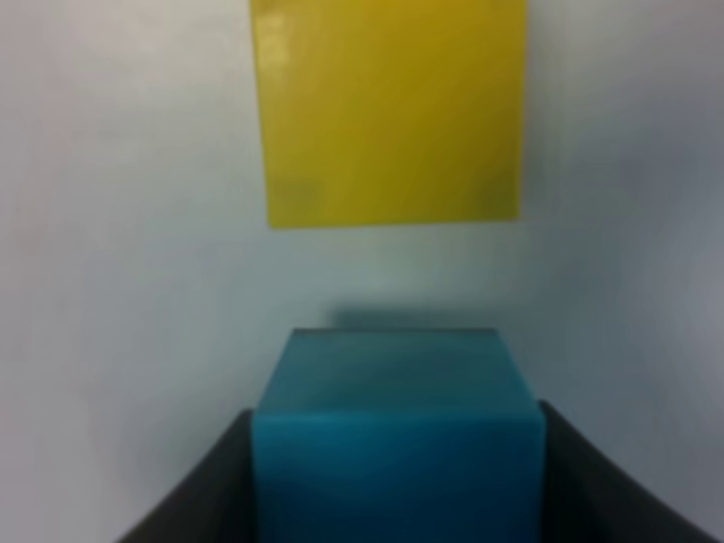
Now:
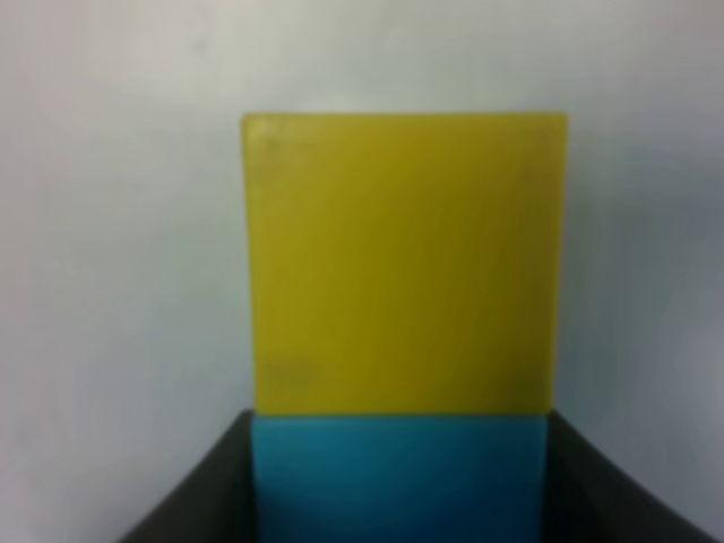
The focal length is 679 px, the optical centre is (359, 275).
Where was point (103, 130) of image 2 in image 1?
[97, 16]
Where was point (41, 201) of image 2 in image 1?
[50, 86]
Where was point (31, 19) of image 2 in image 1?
out of view
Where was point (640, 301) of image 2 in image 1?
[592, 133]
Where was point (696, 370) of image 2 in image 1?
[646, 193]
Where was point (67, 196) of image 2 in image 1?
[72, 79]
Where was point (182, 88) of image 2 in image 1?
out of view
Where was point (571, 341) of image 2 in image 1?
[533, 176]
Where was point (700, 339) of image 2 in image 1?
[649, 164]
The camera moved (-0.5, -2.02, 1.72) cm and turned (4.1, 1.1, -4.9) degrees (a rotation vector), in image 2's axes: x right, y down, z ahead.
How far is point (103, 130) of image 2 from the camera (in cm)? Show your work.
Same point in image 1: (97, 16)
Lens distortion: small
With the camera's turn undone = (97, 16) rotated by (-4.1, -1.1, 4.9) degrees = (109, 47)
Shift in y = 47 - 130 = -83 px
Pixels from centre = 47 - 275 = -228 px
Depth = (focal length * move down - pixels from centre * move ahead) / shift = (679 * (-2.02) - (-228) * 1.72) / (-83) = (-1371.58 - (-392.16)) / (-83) = -979.42 / (-83) = 11.8 cm
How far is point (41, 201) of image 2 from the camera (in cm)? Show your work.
Same point in image 1: (50, 86)
Lens distortion: small
With the camera's turn undone = (50, 86) rotated by (-4.1, -1.1, 4.9) degrees = (55, 110)
Shift in y = 110 - 201 = -91 px
Pixels from centre = 110 - 275 = -165 px
Depth = (focal length * move down - pixels from centre * move ahead) / shift = (679 * (-2.02) - (-165) * 1.72) / (-91) = (-1371.58 - (-283.8)) / (-91) = -1087.78 / (-91) = 12.0 cm
